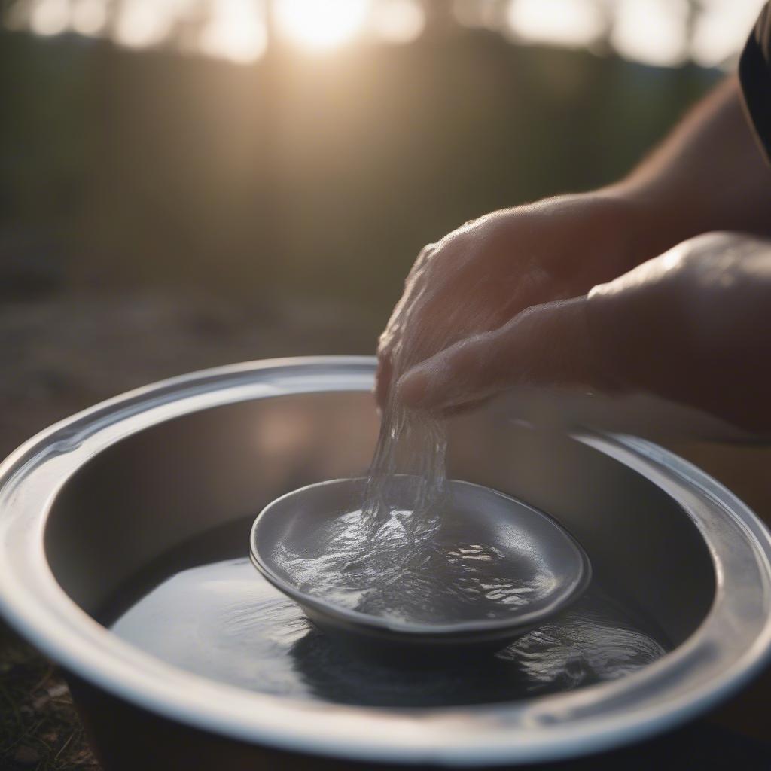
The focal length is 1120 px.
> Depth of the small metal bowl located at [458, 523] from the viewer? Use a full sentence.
From the viewpoint of this photo, the small metal bowl located at [458, 523] is 0.493 m away.
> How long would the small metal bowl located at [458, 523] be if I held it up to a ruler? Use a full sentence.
The span of the small metal bowl located at [458, 523] along its longest direction is 0.140 m.
